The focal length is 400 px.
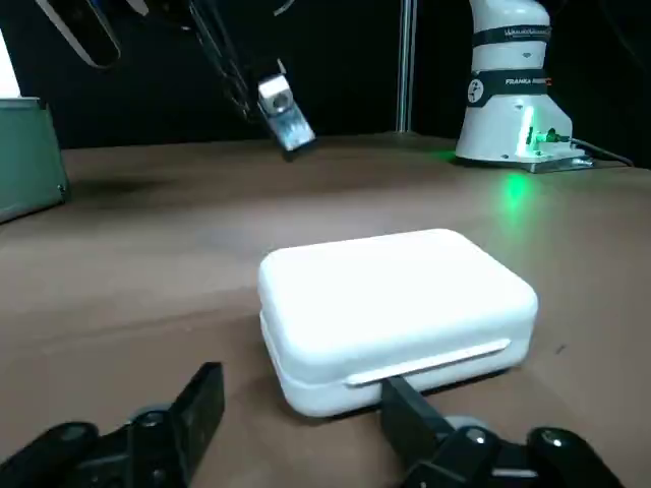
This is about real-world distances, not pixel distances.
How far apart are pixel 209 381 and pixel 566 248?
292mm

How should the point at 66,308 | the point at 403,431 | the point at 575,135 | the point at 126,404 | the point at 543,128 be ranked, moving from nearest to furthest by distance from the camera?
1. the point at 403,431
2. the point at 126,404
3. the point at 66,308
4. the point at 543,128
5. the point at 575,135

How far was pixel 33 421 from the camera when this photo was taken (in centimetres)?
15.0

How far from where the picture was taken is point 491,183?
21.27 inches

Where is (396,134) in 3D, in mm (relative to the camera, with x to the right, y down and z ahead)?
(213, -355, 1217)

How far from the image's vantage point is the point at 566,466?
0.281ft

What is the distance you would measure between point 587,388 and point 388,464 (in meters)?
0.094

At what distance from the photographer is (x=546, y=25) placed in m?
0.587

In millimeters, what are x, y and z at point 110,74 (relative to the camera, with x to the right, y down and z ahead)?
(-581, -469, 1048)

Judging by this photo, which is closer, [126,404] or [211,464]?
[211,464]

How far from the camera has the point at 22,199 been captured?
412 millimetres

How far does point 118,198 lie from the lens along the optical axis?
0.497m

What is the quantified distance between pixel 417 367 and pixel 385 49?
50.75 inches

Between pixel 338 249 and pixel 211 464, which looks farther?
pixel 338 249

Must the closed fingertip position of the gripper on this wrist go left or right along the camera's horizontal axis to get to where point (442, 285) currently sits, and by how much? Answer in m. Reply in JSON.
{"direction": "right", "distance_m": 0.055}

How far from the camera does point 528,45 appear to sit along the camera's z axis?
0.588 m

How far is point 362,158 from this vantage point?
776 millimetres

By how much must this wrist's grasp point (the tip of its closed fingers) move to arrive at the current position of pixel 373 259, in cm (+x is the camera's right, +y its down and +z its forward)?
(2.9, -4.6, 2.1)

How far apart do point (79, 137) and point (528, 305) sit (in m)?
1.244

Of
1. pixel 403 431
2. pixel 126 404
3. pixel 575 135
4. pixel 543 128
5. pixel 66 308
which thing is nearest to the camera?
pixel 403 431

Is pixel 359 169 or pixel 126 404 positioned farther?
pixel 359 169

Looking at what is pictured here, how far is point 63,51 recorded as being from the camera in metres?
1.006

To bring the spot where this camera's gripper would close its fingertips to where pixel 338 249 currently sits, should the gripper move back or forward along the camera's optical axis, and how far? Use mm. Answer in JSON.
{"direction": "forward", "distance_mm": 29}

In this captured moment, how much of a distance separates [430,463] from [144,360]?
0.150 meters

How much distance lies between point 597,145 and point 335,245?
67.9 centimetres

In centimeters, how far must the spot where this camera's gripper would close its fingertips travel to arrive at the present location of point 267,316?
3.1

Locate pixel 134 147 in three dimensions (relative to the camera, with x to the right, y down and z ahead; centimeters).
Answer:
(-52.1, -27.6, 106.2)
